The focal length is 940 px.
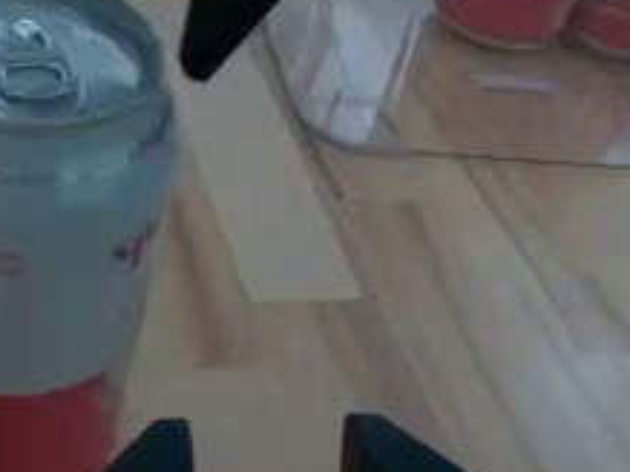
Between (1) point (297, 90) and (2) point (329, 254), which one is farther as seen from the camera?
(1) point (297, 90)

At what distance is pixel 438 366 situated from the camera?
1.031ft

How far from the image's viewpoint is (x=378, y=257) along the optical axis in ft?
1.139

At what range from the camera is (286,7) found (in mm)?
468

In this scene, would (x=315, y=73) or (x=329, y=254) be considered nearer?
(x=329, y=254)

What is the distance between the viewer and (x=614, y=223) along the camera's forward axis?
0.404m

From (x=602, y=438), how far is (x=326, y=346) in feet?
0.297

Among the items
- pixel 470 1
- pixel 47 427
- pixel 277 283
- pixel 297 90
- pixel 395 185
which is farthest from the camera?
pixel 470 1

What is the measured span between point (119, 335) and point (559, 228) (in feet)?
0.774

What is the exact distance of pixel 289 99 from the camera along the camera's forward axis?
0.412 metres

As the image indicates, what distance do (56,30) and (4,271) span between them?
4.8 centimetres

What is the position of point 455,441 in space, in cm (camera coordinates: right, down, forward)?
(4.1, 6.2, 29.2)

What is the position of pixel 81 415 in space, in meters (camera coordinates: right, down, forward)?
(-0.053, 0.041, 0.208)

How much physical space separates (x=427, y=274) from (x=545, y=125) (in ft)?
0.430

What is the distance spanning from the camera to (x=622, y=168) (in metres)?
0.437

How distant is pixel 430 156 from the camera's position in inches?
16.00

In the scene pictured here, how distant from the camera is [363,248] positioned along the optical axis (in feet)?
1.145

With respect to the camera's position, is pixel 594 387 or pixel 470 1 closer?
pixel 594 387

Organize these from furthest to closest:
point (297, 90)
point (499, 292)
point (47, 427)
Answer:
1. point (297, 90)
2. point (499, 292)
3. point (47, 427)

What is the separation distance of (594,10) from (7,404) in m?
0.366

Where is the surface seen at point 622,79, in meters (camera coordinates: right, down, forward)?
(0.147, -0.076, 0.495)

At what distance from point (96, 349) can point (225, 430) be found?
0.086m

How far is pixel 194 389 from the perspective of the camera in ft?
0.913
